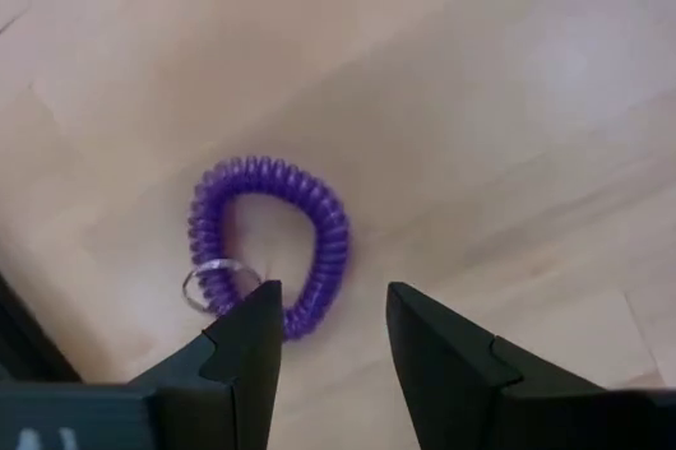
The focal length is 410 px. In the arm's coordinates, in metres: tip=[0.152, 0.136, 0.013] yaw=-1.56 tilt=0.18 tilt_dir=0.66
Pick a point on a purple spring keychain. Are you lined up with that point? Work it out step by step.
Purple spring keychain: pixel (267, 241)
Spot straight below the gripper: (344, 284)
Gap right in the picture ≈ -0.025 m
Gap up in the picture ≈ 0.011 m
Picture right, in the arm's axes = (cos(yaw), sin(yaw)) = (cos(-1.56), sin(-1.56)) = (0.011, -1.000)
Picture up, in the arm's axes = (-sin(yaw), cos(yaw)) = (1.000, 0.011)
Move = gap right * picture right + gap up * picture up = -0.025 * (0.011, -1.000) + 0.011 * (1.000, 0.011) = (0.011, 0.025) m
New position = tip + move = (0.152, 0.136) + (0.011, 0.025) = (0.163, 0.161) m
Distance to move = sqrt(0.011^2 + 0.025^2) = 0.027 m
Lined up (within 0.02 m)? 0.027 >= 0.02, so no
